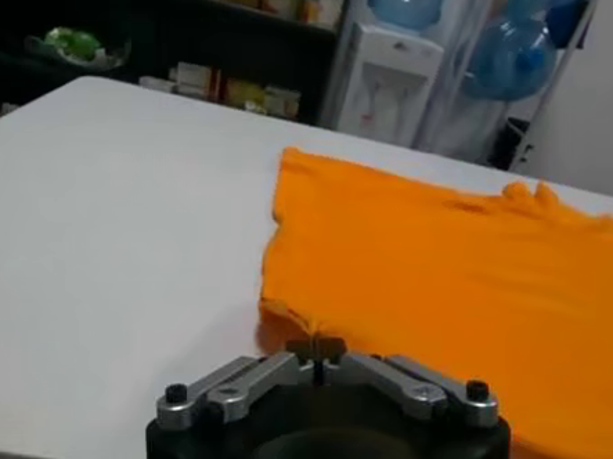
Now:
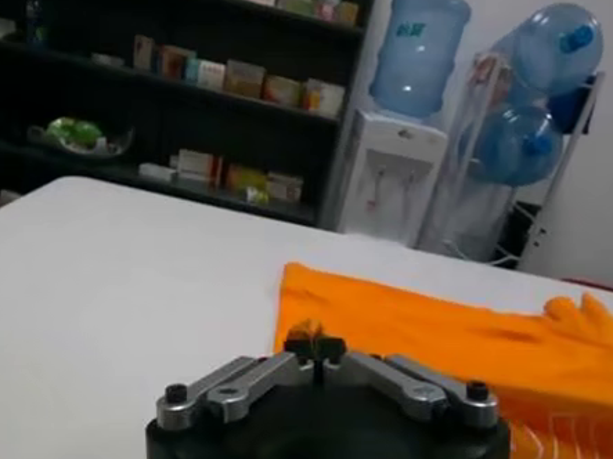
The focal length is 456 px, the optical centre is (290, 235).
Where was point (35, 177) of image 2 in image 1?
[37, 88]
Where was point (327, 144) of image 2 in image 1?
[324, 57]
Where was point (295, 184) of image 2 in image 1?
[293, 98]
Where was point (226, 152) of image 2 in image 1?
[224, 65]
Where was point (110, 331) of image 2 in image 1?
[147, 188]
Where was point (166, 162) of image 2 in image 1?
[165, 75]
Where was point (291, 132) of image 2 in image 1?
[289, 44]
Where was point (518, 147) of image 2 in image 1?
[512, 61]
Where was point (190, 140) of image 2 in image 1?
[188, 52]
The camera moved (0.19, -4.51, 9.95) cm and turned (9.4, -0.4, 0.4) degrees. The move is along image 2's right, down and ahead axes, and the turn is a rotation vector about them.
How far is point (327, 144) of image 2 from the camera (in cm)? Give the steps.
Same point in image 1: (324, 57)
Lens distortion: small
Without the rotation = (324, 57) rotated by (-9.4, 0.4, -0.4) degrees = (325, 138)
Parallax in y = 138 - 144 = -6 px, too small to triangulate
Estimated depth ≈ 191.8 cm
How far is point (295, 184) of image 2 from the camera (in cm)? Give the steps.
Same point in image 1: (293, 98)
Lens distortion: small
Without the rotation = (293, 98) rotated by (-9.4, 0.4, -0.4) degrees = (295, 176)
Parallax in y = 176 - 184 = -8 px, too small to triangulate
Estimated depth ≈ 187.9 cm
